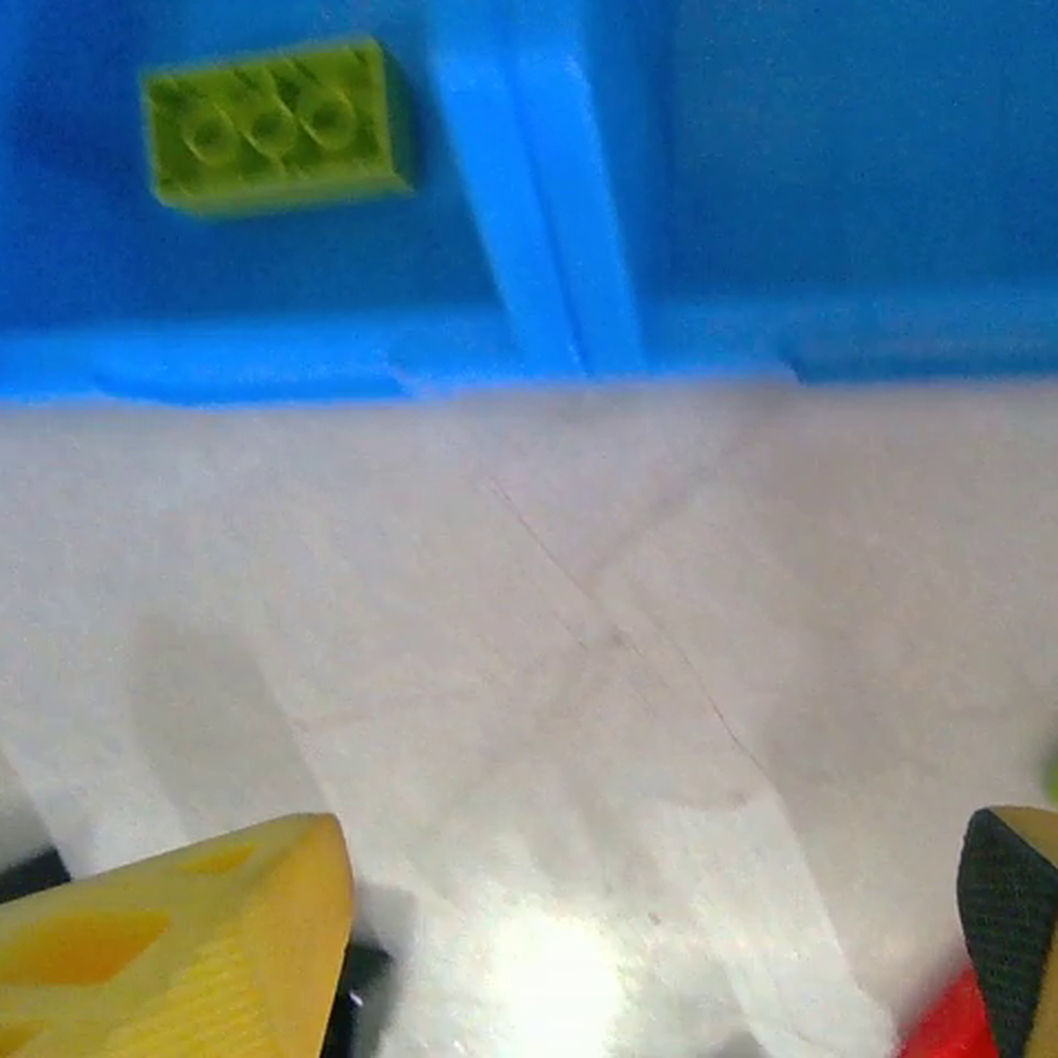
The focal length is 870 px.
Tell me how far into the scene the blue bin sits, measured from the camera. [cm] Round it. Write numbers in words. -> Seventeen centimetres.
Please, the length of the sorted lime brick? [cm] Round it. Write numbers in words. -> Seven centimetres.
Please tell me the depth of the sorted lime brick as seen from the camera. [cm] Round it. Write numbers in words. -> Twenty-two centimetres.
